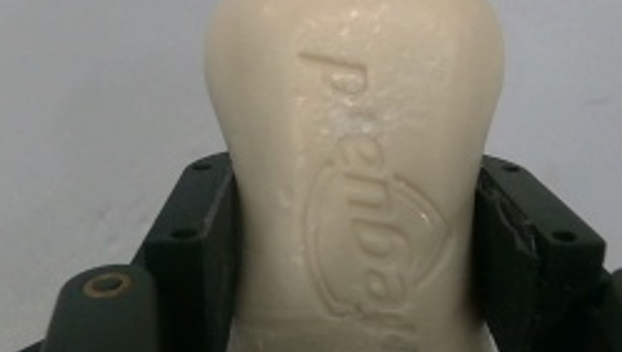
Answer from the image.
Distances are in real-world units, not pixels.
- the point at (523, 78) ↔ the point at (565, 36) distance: 0.018 meters
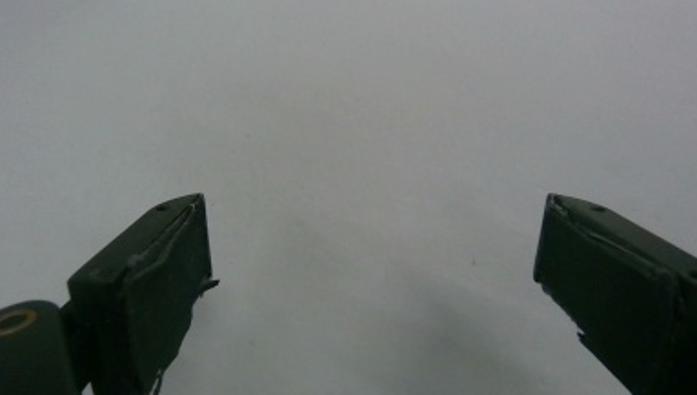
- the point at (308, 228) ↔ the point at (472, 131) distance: 0.081 meters
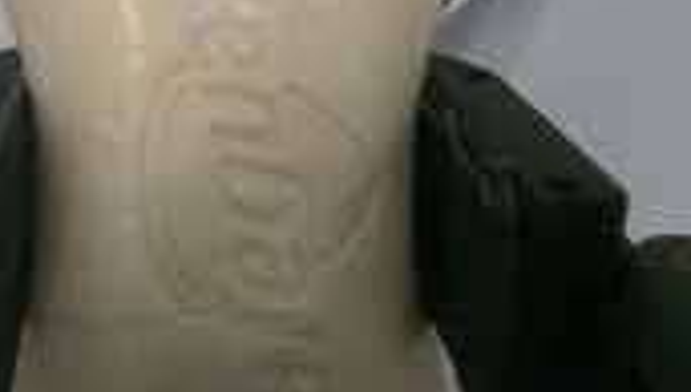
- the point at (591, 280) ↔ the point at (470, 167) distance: 0.015 meters
